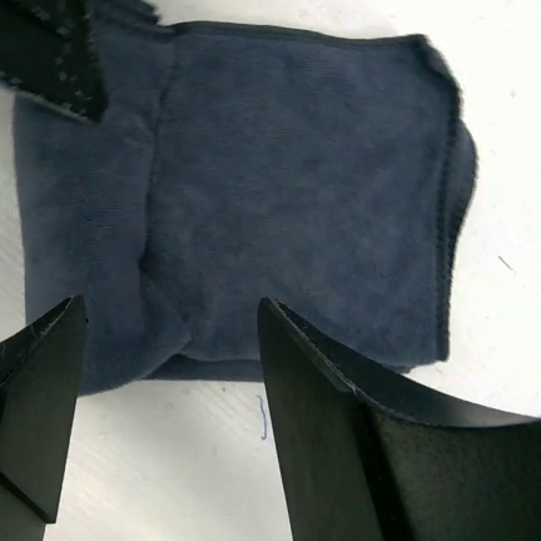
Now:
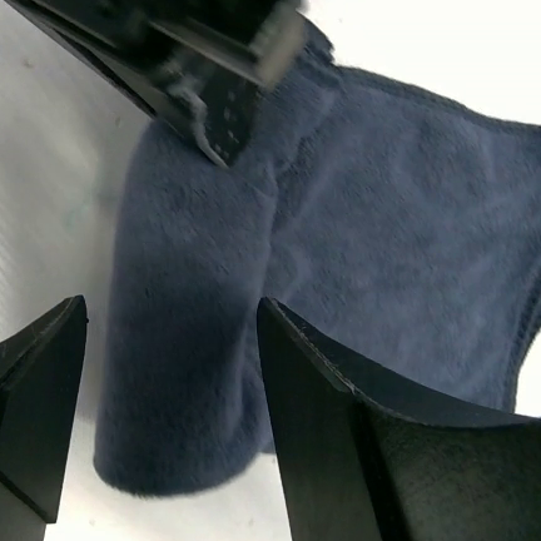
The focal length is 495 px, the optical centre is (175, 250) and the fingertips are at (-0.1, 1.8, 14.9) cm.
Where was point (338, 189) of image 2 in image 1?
[218, 129]
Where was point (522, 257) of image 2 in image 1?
[424, 163]
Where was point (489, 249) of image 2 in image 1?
[387, 162]
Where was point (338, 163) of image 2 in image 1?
[210, 105]
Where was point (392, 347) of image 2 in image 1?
[305, 266]
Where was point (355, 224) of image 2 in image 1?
[243, 158]
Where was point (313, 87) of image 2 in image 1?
[149, 44]
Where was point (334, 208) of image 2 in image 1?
[220, 146]
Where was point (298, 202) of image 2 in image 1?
[179, 145]
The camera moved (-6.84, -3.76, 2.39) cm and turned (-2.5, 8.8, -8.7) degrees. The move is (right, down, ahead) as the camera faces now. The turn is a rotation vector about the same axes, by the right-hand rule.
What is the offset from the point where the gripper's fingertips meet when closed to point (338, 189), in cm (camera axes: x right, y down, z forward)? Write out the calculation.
Same point in image 1: (218, 129)
Lens distortion: small
Corrected for the turn = (218, 129) rotated by (2.5, -8.8, 8.7) degrees = (162, 109)
Parallax in x = 162 - 338 = -176 px
Pixels from centre = 162 - 175 = -13 px
Depth = (focal length × move right - pixels from centre × move ahead) / parallax = (495 × (-6.84) - (-13) × 2.39) / (-176) = (-3385.8 - (-31.07)) / (-176) = -3354.73 / (-176) = 19.1 cm
Right of the camera = (x - centre x) × depth / focal length = (338 - 175) × 19.1 / 495 = 6.3 cm
Down from the camera = (y - centre y) × depth / focal length = (189 - 250) × 19.1 / 495 = -2.4 cm
From the fingertips = (right, down, depth) - fingertips = (6.3, -2.4, 19.1) - (-0.1, 1.8, 14.9) = (6.4, -4.2, 4.2) cm
Between the fingers? no
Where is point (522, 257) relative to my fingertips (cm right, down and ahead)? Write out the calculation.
Same point in image 1: (424, 163)
Lens distortion: small
Corrected for the turn = (424, 163) rotated by (2.5, -8.8, 8.7) degrees = (347, 178)
Parallax in x = 347 - 522 = -175 px
Pixels from centre = 347 - 175 = 172 px
Depth = (focal length × move right - pixels from centre × move ahead) / parallax = (495 × (-6.84) - 172 × 2.39) / (-175) = (-3385.8 - 411.08) / (-175) = -3796.88 / (-175) = 21.7 cm
Right of the camera ≈ 15.5 cm
Down from the camera ≈ 0.3 cm
From the fingertips = (right, down, depth) - fingertips = (15.5, 0.3, 21.7) - (-0.1, 1.8, 14.9) = (15.6, -1.5, 6.8) cm
Between the fingers? no
